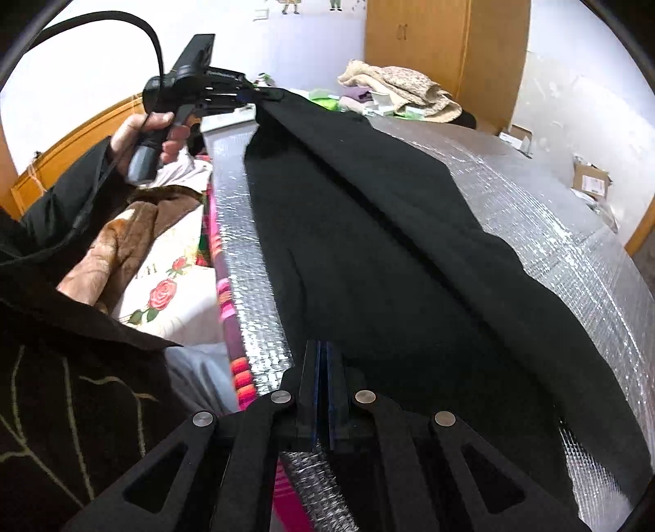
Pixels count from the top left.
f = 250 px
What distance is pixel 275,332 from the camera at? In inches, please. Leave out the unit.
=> 6.1
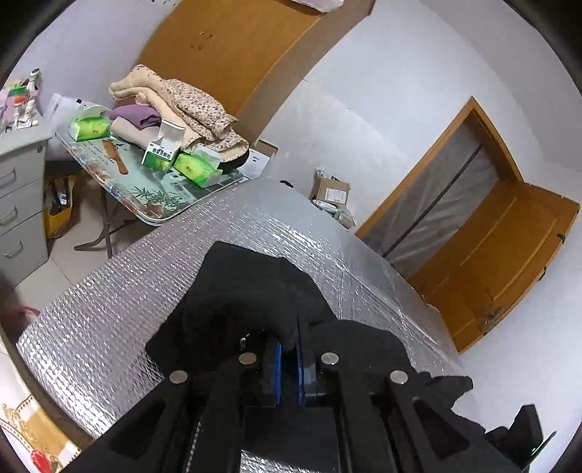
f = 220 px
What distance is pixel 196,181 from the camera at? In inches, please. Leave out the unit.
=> 23.6
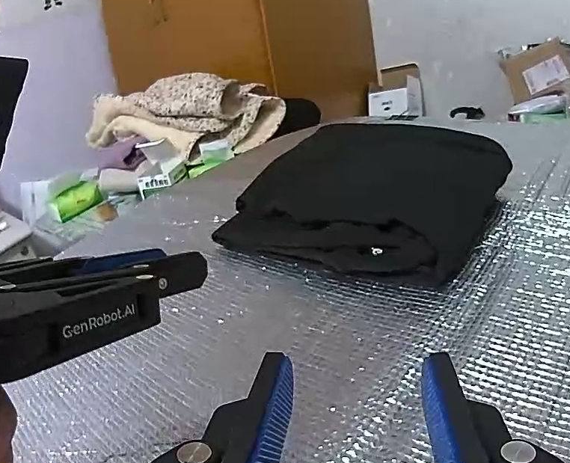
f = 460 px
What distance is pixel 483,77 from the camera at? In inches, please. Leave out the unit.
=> 53.5
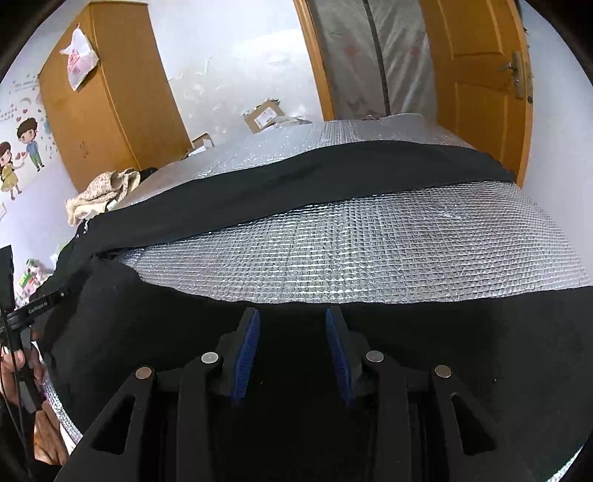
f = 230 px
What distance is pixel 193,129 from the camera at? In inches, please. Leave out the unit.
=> 52.8
